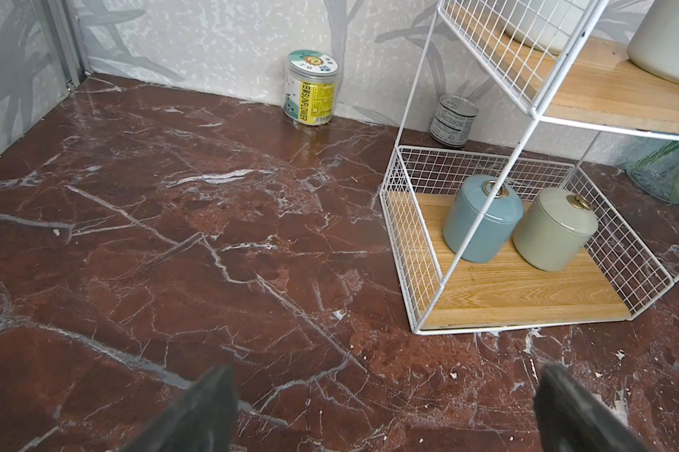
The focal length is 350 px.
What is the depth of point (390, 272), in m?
0.402
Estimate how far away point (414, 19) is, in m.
0.567
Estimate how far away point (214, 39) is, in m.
0.544
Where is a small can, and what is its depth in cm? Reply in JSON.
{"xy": [453, 120], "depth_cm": 61.2}
